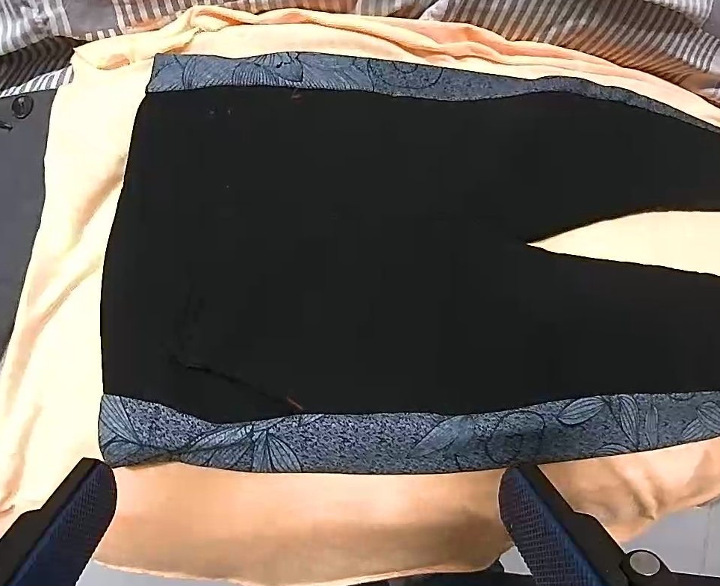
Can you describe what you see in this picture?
A pair of black pants with patterned blue-grey side panels lies flat on a peach-coloured cloth, with striped fabric behind it and two gripper fingers at the bottom edge.

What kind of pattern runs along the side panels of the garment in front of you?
The side panels have a leafy, floral line pattern on a speckled blue-grey background.

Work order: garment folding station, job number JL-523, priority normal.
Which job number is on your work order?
Job number JL-523

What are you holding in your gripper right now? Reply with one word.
Nothing

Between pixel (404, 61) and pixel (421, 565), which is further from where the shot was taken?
pixel (404, 61)

